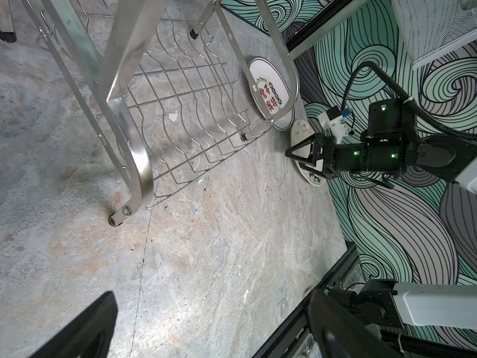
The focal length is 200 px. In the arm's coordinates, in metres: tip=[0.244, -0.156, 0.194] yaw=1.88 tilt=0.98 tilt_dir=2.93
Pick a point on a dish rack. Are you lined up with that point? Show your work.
Dish rack: pixel (160, 101)
Going straight down, the gripper lands at: (115, 277)
Offset right in the image ≈ 0.034 m
Offset up in the image ≈ 0.250 m
Image right, in the arm's axes = (cos(yaw), sin(yaw)) = (cos(1.88), sin(1.88)) = (-0.304, 0.953)
Image up, in the arm's axes = (-sin(yaw), cos(yaw)) = (-0.953, -0.304)
Move = offset right × image right + offset up × image up = 0.034 × (-0.304, 0.953) + 0.250 × (-0.953, -0.304) = (-0.249, -0.044) m
Target = tip + move = (0.244, -0.156) + (-0.249, -0.044) = (-0.005, -0.200) m
Length of the move = √((-0.249)² + (-0.044)²) = 0.253 m
Lined up (within 0.02 m)? 0.253 ≥ 0.02, so no
